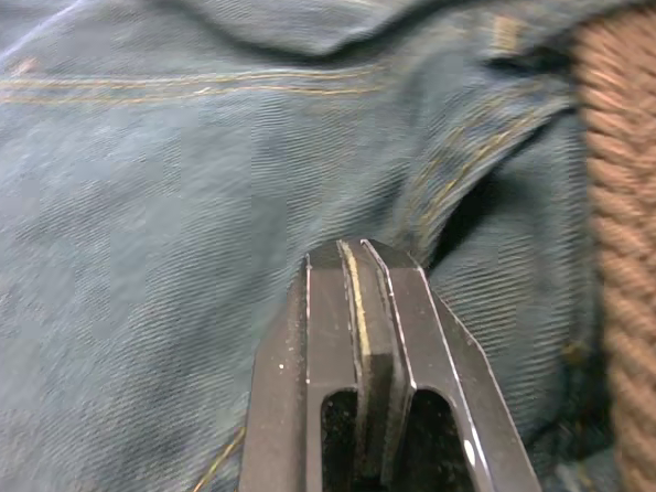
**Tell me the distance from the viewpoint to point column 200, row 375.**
Depth: 0.087 m.

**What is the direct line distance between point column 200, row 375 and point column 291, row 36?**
My estimate is 0.103 m.

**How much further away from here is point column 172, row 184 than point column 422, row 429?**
It's 0.056 m deeper.

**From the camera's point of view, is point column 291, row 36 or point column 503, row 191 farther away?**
That's point column 291, row 36.

